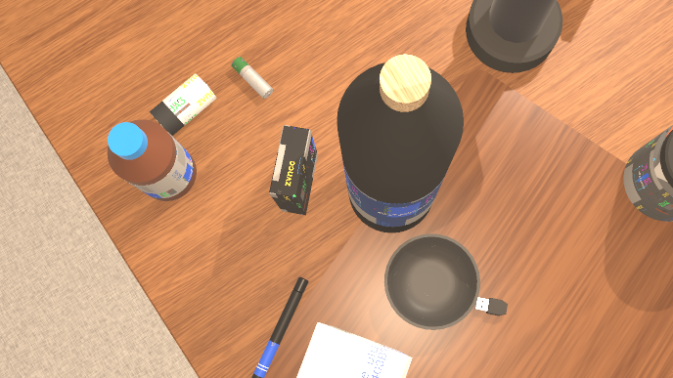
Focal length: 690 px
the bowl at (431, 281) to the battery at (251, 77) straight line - 28.0 centimetres.
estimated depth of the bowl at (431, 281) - 67.5 centimetres.
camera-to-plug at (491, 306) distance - 66.1 centimetres.
